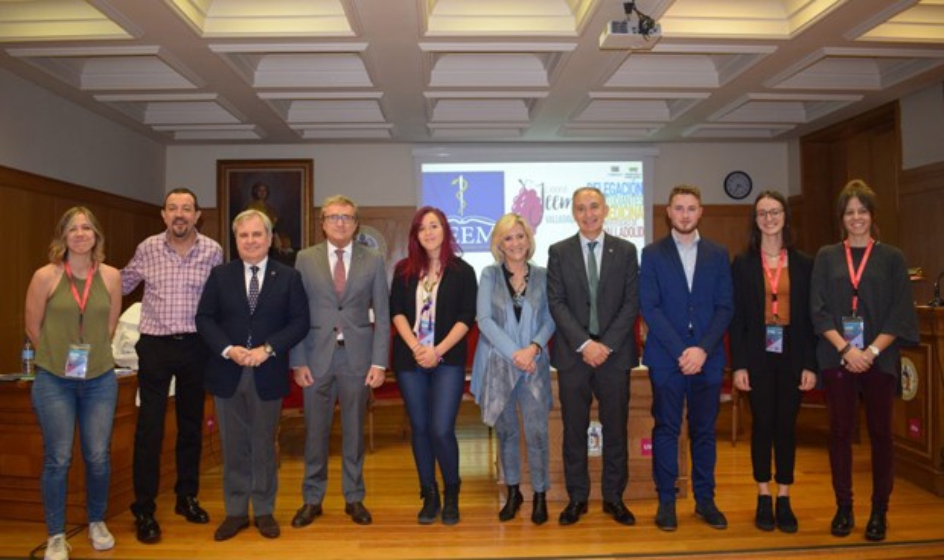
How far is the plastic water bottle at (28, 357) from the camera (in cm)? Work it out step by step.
Edges: (27, 337), (27, 377)
Actual span: about 21.0 cm
Span in pixels = 377 - 337 = 40 px
Focal length: about 680 px
Distance from the camera = focal length * actual span / span in pixels = 680 * 21.0 / 40 = 357.0 cm
